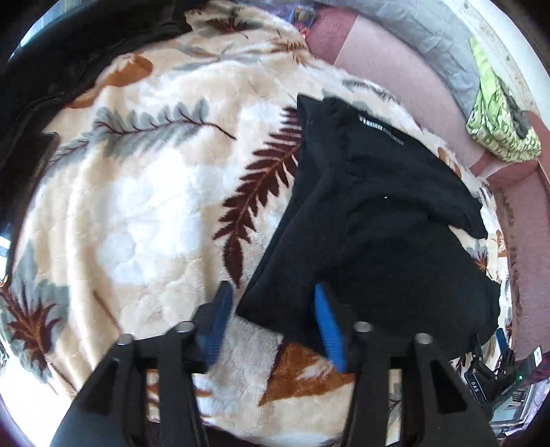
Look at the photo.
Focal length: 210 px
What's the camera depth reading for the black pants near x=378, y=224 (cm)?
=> 17.4 cm
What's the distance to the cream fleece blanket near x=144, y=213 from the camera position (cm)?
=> 12.7 cm
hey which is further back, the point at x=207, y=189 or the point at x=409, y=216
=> The point at x=409, y=216
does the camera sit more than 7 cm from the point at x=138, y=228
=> Yes
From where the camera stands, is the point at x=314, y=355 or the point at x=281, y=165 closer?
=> The point at x=314, y=355
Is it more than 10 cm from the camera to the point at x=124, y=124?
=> Yes
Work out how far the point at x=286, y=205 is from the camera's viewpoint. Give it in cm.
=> 17.3 cm
